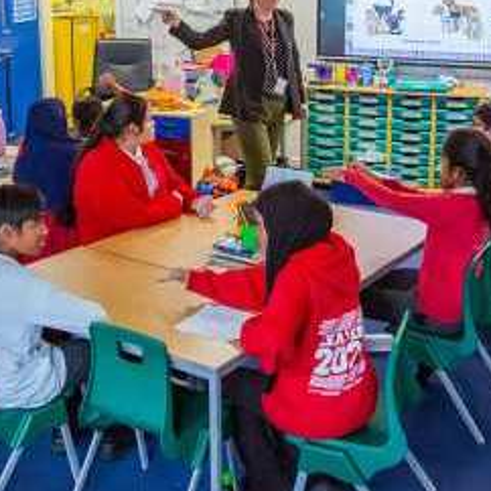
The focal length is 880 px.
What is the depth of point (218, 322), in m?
2.691
